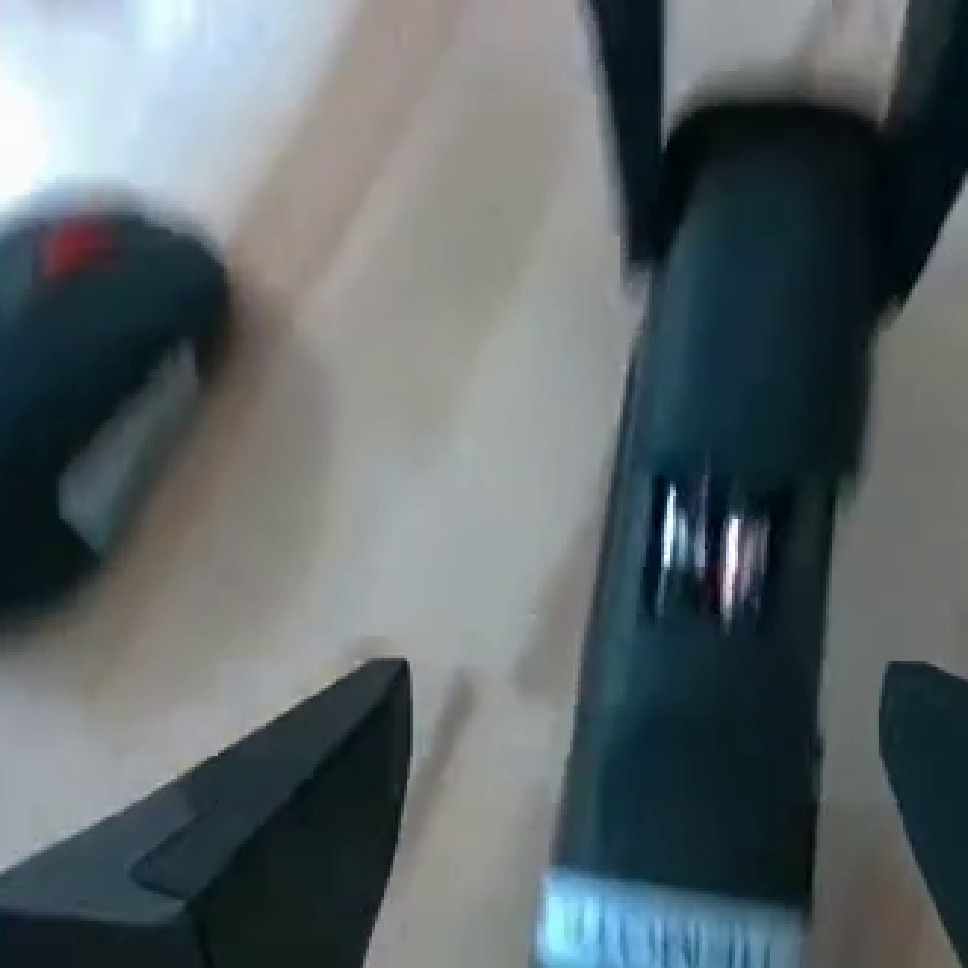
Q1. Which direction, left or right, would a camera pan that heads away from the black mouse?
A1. right

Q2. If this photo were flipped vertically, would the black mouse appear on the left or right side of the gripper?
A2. left

